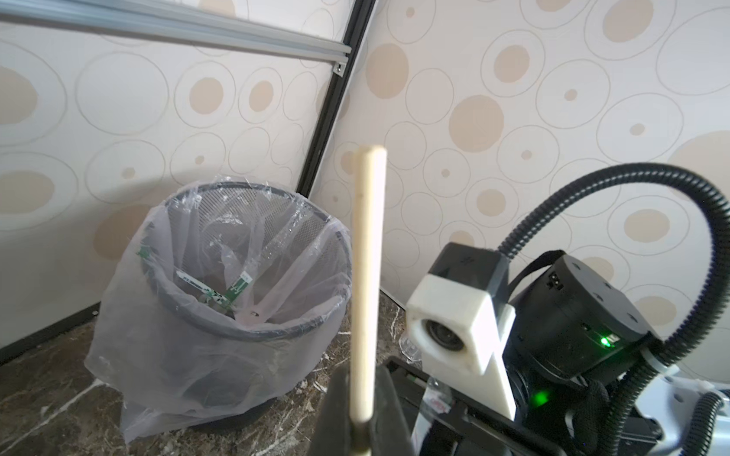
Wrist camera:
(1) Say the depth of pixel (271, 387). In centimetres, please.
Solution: That's 33.7 centimetres.
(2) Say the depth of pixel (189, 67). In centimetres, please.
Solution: Estimated at 40.0 centimetres.
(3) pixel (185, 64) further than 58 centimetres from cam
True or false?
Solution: False.
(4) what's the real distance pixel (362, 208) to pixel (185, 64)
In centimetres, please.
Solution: Around 47.3 centimetres, point to point.
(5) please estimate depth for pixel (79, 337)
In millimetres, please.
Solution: That's 430 millimetres.
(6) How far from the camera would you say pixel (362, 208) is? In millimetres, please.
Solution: About 55 millimetres from the camera.
